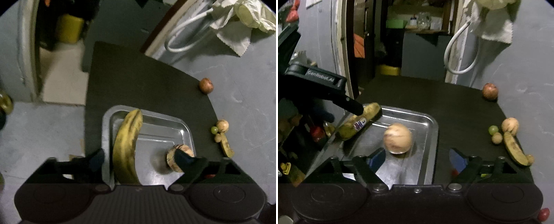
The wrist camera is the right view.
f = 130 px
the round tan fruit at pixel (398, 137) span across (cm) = 4.9
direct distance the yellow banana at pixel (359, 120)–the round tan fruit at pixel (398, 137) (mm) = 104
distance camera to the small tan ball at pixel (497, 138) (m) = 0.254
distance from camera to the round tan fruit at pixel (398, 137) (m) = 0.199
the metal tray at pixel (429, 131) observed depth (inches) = 10.7
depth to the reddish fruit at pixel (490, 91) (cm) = 39.5
